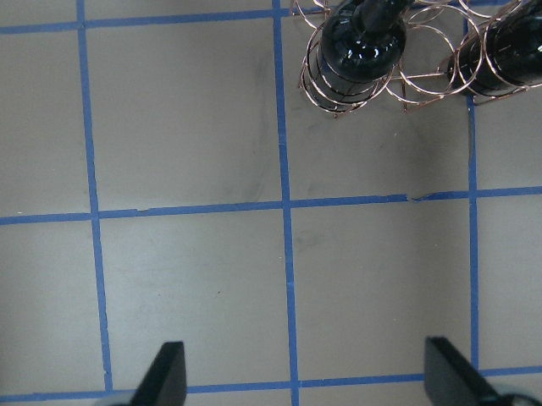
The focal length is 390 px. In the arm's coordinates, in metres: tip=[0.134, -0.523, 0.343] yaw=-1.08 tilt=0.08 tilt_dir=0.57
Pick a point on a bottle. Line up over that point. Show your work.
Bottle: pixel (364, 33)
Going straight down, the gripper lands at: (285, 246)
Error right in the picture ≈ 0.061 m
Error up in the picture ≈ 0.188 m
Picture right, in the arm's axes = (cos(yaw), sin(yaw)) = (cos(-1.08), sin(-1.08)) = (0.471, -0.882)
Picture up, in the arm's axes = (-sin(yaw), cos(yaw)) = (0.882, 0.471)
Move = error right × picture right + error up × picture up = 0.061 × (0.471, -0.882) + 0.188 × (0.882, 0.471) = (0.195, 0.035) m
Goal = tip + move = (0.134, -0.523) + (0.195, 0.035) = (0.329, -0.488) m
Length of the move = √(0.195² + 0.035²) = 0.198 m
Lined up to begin with (within 0.02 m)? 0.198 ≥ 0.02, so no
